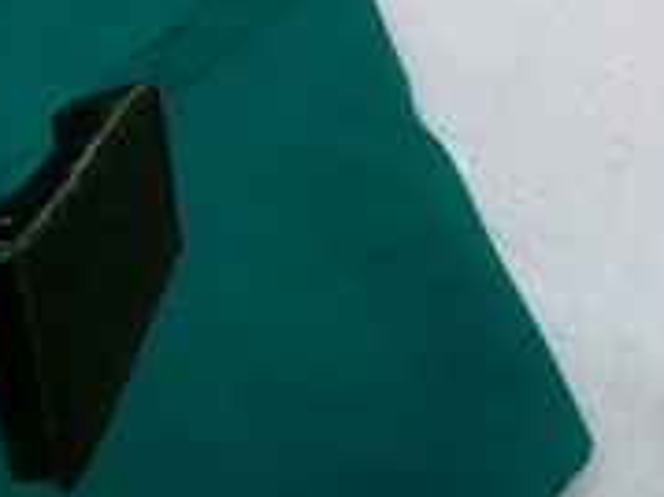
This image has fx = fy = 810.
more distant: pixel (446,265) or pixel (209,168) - Pixel (209,168)
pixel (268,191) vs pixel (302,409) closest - Pixel (302,409)
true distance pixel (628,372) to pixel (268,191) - 9.1 cm
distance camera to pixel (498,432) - 14.3 cm
